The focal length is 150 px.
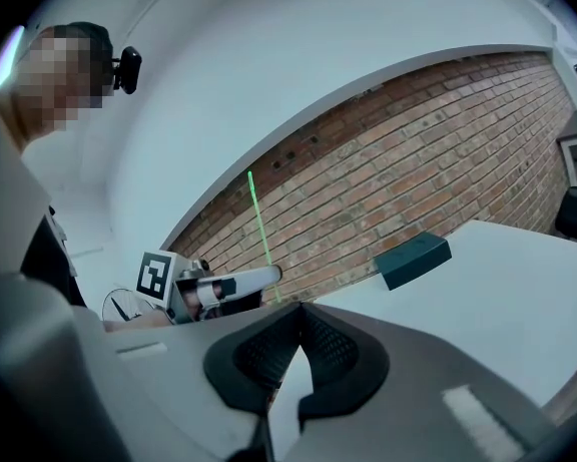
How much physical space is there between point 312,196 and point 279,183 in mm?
156

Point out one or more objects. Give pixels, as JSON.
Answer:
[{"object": "stick", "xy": [263, 238]}]

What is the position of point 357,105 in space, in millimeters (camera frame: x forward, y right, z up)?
(475, 270, 517)

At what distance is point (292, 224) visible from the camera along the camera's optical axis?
0.663 metres

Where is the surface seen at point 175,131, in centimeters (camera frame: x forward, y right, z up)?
(66.7, -64.8, 55.2)

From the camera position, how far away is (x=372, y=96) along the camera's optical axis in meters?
0.443

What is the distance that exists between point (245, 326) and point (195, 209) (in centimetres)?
82.9

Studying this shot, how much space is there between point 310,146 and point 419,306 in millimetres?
671

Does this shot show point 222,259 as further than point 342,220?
Yes

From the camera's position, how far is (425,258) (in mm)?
361

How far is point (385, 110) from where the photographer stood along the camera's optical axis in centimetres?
43.9

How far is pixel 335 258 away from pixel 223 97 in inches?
34.45

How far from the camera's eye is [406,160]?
0.452 metres

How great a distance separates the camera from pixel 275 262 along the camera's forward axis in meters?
0.725

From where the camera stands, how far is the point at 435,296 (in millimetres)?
273

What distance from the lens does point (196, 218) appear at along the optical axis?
0.880 metres
